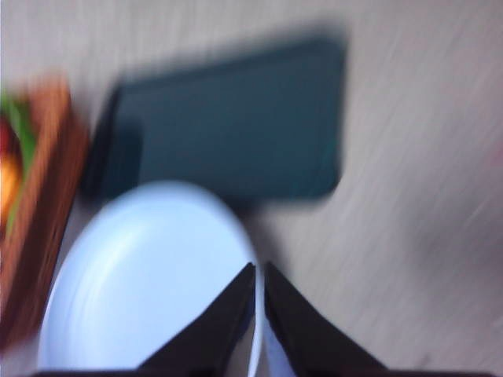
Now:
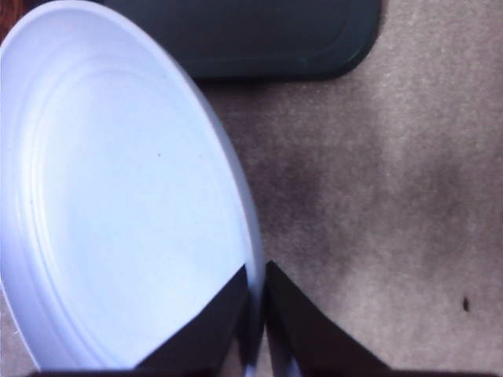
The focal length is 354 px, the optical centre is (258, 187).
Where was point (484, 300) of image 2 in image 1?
[430, 365]
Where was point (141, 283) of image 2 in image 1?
hidden
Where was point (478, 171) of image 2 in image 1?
[413, 269]
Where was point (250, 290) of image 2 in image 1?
on the gripper
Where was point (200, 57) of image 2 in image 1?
[220, 191]
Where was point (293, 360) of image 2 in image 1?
on the gripper
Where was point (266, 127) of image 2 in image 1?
[267, 240]
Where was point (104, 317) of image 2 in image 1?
out of view
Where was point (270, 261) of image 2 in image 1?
on the gripper
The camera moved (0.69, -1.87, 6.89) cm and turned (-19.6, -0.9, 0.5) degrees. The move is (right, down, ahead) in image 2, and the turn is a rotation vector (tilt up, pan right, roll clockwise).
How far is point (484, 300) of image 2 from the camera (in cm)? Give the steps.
In image 1: (430, 365)
Lens distortion: small
Corrected for the turn = (430, 365) rotated by (19.6, 0.9, -0.5) degrees = (420, 230)
Disparity in y = 230 − 300 = -70 px
Pixels from centre = 230 − 187 = 43 px
Depth = (focal length × move down − pixels from centre × move ahead) ÷ disparity = (354 × (-1.87) − 43 × 6.89) ÷ (-70) = (-661.98 − 296.27) ÷ (-70) = -958.25 ÷ (-70) = 13.7 cm
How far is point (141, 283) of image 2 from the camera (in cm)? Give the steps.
In image 1: hidden, so can't triangulate
Depth ≈ 16.9 cm
